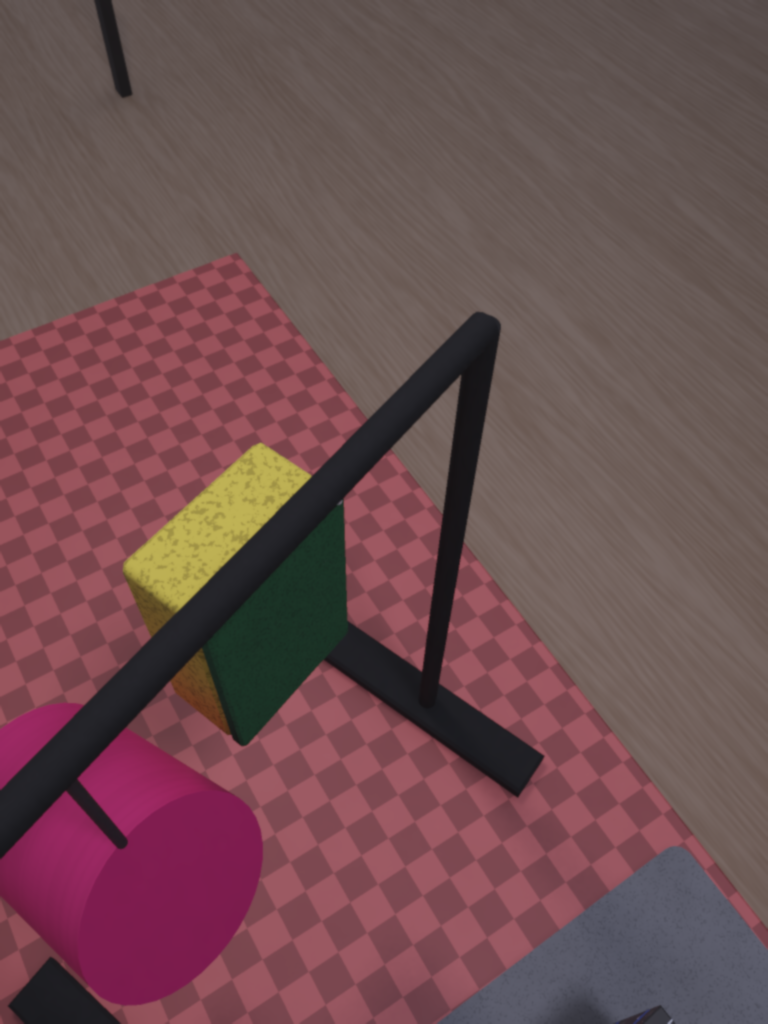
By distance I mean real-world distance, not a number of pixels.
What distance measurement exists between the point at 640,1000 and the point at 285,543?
0.394 meters

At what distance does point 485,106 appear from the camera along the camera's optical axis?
2514mm

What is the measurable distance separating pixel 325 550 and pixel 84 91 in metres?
2.656

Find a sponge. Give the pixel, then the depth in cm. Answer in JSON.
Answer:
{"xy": [273, 615], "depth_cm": 28.4}

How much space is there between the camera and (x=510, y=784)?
55.1 cm

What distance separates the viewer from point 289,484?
28.1 cm

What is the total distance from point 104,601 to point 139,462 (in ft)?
0.402

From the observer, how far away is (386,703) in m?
0.586

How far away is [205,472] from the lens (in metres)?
0.693

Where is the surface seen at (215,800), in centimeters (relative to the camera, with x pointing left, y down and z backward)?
(5.7, 9.8, -30.3)

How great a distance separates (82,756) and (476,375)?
0.598 ft

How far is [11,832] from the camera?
20.7 centimetres

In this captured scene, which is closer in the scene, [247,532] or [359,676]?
[247,532]

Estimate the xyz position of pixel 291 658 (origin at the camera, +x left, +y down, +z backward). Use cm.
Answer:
(3.3, 5.2, -31.9)

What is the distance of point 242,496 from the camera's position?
0.278 m

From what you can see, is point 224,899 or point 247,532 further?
point 224,899

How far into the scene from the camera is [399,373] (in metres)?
1.940

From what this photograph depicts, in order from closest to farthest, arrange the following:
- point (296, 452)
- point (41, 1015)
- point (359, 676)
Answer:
point (41, 1015) < point (359, 676) < point (296, 452)
